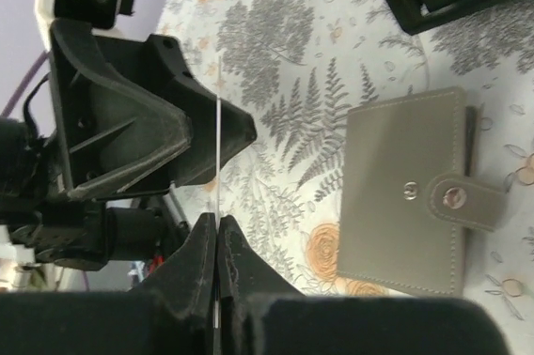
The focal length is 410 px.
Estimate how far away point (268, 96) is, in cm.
35.8
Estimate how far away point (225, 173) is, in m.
0.40
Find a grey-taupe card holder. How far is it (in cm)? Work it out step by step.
Pixel: (415, 200)
Endpoints: (343, 185), (504, 196)
Apparent size = √((504 − 343)² + (196 − 185)²) = 161 px
Physical size ≈ 8.5 cm
Depth = focal length × physical size / apparent size = 410 × 8.5 / 161 = 21.6 cm
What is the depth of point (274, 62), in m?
0.36
